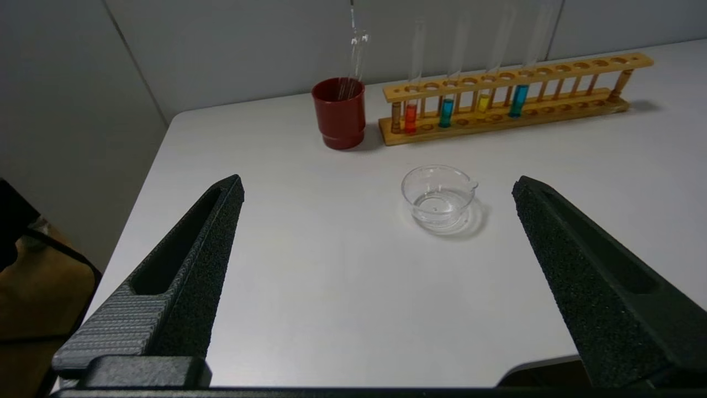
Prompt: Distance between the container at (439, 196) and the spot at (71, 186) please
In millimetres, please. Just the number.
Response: 846

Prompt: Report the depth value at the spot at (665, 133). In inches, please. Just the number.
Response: 20.4

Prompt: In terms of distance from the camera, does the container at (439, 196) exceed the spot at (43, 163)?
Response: no

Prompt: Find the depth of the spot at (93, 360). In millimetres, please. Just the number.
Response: 61

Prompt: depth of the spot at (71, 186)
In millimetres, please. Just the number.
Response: 824

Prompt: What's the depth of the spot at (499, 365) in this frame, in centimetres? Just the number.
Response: 32.1

